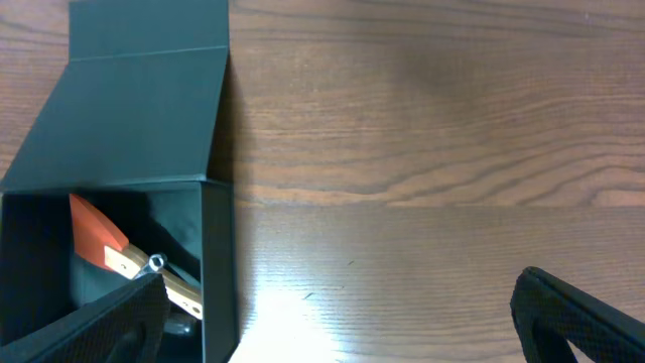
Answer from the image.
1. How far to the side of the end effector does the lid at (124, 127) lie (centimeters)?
left by 20.2 cm
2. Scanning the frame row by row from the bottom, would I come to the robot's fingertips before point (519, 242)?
yes
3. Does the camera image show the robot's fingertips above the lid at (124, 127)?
no
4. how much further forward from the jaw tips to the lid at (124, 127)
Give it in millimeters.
252 mm
